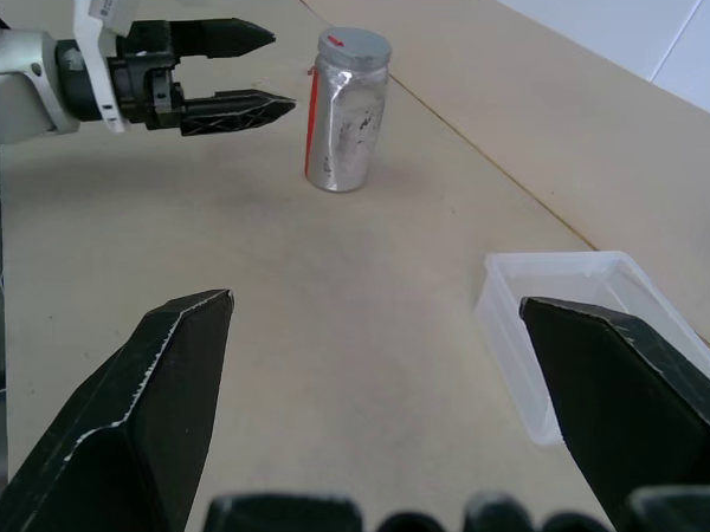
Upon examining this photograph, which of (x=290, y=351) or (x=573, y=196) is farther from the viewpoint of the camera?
(x=573, y=196)

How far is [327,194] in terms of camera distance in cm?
38.0

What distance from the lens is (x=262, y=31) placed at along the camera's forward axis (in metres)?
0.351

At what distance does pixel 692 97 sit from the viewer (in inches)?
26.16

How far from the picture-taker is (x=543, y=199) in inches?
16.86

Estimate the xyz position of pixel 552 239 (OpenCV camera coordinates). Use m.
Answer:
(0.160, -0.022, 0.387)

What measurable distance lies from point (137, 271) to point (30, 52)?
0.137 metres

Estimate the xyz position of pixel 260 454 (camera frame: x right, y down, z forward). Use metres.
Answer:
(-0.045, 0.091, 0.224)

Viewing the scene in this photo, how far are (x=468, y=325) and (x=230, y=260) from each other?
16.2 centimetres

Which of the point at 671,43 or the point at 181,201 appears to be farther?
the point at 671,43

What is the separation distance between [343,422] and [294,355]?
0.048 metres

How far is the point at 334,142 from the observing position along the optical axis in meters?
0.347

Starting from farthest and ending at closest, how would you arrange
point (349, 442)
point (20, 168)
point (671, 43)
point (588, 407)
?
point (671, 43)
point (20, 168)
point (349, 442)
point (588, 407)

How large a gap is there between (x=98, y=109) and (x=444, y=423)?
27.7cm

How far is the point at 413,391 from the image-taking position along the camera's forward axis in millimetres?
264

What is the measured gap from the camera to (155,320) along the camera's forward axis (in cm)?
7.4

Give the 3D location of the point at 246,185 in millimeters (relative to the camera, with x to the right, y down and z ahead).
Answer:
(-86, -65, 370)

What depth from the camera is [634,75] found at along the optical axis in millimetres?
718

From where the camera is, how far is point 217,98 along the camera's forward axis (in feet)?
0.974

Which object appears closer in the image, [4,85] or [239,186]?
[4,85]

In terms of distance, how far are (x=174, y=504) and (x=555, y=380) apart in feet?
0.230

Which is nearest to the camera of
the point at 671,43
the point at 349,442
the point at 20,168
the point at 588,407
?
the point at 588,407
